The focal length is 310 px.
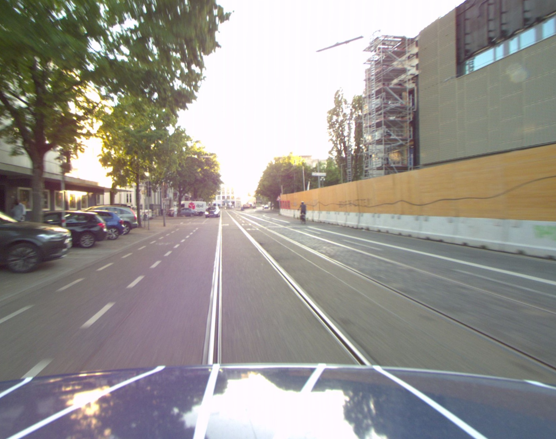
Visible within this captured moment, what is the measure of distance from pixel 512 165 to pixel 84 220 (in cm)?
1451

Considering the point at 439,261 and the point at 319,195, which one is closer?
the point at 439,261

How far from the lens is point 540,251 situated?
33.0ft

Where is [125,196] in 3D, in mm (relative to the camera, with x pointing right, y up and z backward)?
(-21621, 3194, -40307)

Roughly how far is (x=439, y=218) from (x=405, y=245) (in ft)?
5.99

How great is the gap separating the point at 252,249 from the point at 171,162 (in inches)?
540

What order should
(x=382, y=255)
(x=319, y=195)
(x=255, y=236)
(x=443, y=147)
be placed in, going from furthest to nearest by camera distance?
(x=443, y=147)
(x=319, y=195)
(x=255, y=236)
(x=382, y=255)

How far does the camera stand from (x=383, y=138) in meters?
36.5

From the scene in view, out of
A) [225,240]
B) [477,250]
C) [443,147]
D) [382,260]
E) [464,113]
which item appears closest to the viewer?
[382,260]

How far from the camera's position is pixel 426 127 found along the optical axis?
35.4 m

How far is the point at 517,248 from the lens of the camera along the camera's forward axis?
10716mm

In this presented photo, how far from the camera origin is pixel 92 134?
13.3m

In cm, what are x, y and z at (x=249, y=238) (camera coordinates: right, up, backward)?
(-156, -91, -1549)

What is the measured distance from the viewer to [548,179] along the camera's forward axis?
9809 millimetres

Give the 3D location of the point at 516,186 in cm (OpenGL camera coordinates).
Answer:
(673, 101, -1073)

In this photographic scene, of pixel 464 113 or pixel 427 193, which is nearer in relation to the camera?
pixel 427 193

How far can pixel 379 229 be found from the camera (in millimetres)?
18427

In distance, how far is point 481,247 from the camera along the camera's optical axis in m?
11.9

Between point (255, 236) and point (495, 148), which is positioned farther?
point (495, 148)

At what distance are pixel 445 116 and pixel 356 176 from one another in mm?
30531

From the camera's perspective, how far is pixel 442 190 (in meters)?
13.7

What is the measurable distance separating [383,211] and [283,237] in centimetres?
584

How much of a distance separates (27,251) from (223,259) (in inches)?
208
